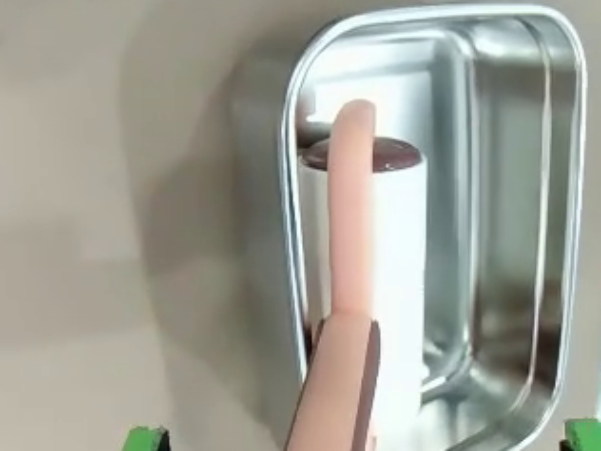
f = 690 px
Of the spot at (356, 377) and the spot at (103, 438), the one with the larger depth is the spot at (103, 438).
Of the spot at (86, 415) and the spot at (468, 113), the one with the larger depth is the spot at (468, 113).
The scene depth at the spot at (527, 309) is 28.5 cm.
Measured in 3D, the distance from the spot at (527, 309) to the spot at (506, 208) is 4.5 cm.
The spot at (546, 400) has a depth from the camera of 28.3 cm.
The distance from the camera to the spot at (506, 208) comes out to 28.2 cm.
